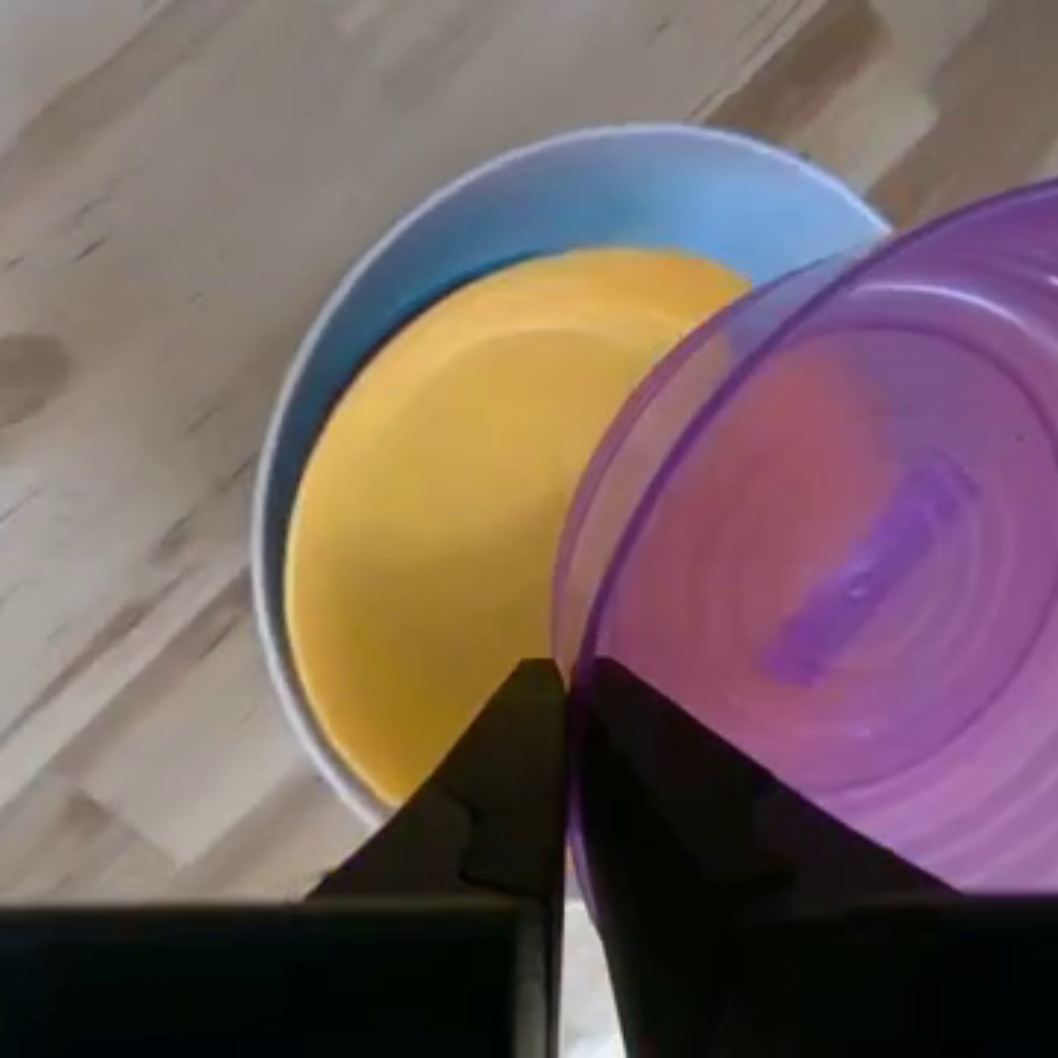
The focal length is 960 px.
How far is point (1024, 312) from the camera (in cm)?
13.7
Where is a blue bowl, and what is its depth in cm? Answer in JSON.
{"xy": [689, 189], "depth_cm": 18.8}
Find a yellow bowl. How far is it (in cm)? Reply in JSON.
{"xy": [480, 407], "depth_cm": 18.6}
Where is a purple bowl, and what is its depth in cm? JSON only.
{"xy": [988, 530], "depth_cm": 15.3}
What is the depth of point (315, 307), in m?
0.227
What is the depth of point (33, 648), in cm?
22.2
